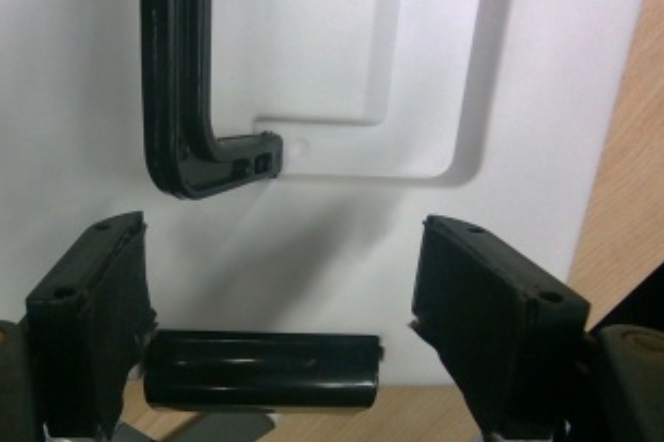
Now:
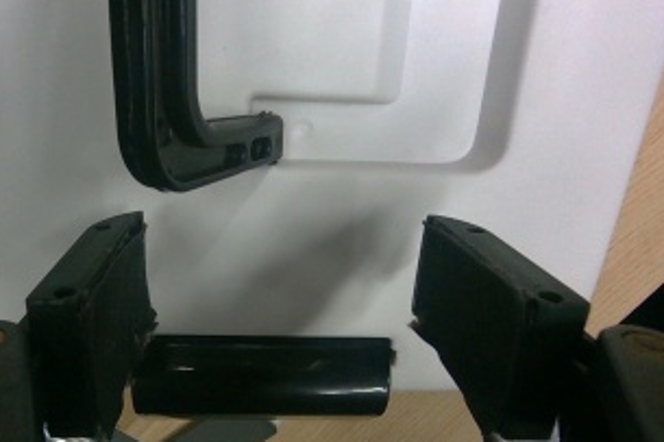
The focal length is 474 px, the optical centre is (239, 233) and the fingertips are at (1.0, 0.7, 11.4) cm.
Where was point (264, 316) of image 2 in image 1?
[264, 314]
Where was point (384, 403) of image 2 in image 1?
[373, 396]
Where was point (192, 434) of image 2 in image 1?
[197, 428]
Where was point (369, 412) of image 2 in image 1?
[358, 404]
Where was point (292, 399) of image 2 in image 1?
[289, 392]
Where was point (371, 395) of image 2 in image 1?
[361, 388]
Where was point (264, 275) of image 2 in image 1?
[266, 275]
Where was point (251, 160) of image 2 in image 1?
[255, 173]
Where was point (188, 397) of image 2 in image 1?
[193, 388]
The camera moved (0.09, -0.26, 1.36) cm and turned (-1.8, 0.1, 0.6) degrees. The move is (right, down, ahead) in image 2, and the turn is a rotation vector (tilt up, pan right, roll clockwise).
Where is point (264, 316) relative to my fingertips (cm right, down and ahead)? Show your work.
In image 1: (264, 314)
Lens distortion: small
Corrected for the turn = (264, 314) rotated by (1.8, -0.1, -0.6) degrees = (264, 298)
Parallax in y = 298 − 316 = -18 px
Pixels from centre = 298 − 233 = 65 px
Depth = (focal length × move down − pixels from centre × move ahead) ÷ parallax = (474 × (-0.26) − 65 × 1.36) ÷ (-18) = (-123.24 − 88.4) ÷ (-18) = -211.64 ÷ (-18) = 11.8 cm
Right of the camera = (x − centre x) × depth ÷ focal length = (264 − 239) × 11.8 ÷ 474 = 0.6 cm
Down from the camera = (y − centre y) × depth ÷ focal length = (316 − 233) × 11.8 ÷ 474 = 2.1 cm
From the fingertips = (right, down, depth) − fingertips = (0.6, 2.1, 11.8) − (1.0, 0.7, 11.4) = (-0.4, 1.4, 0.4) cm
Would closing now pinch that exact spot? maybe
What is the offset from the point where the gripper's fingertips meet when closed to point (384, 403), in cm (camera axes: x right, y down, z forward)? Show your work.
In image 1: (373, 396)
Lens distortion: small
Corrected for the turn = (373, 396) rotated by (1.8, -0.1, -0.6) degrees = (372, 378)
Parallax in y = 378 − 403 = -25 px
Pixels from centre = 378 − 233 = 145 px
Depth = (focal length × move down − pixels from centre × move ahead) ÷ parallax = (474 × (-0.26) − 145 × 1.36) ÷ (-25) = (-123.24 − 197.2) ÷ (-25) = -320.44 ÷ (-25) = 12.8 cm
Right of the camera = (x − centre x) × depth ÷ focal length = (384 − 239) × 12.8 ÷ 474 = 3.9 cm
Down from the camera = (y − centre y) × depth ÷ focal length = (403 − 233) × 12.8 ÷ 474 = 4.6 cm
From the fingertips = (right, down, depth) − fingertips = (3.9, 4.6, 12.8) − (1.0, 0.7, 11.4) = (2.9, 3.9, 1.4) cm
Would closing now pinch that exact spot? no
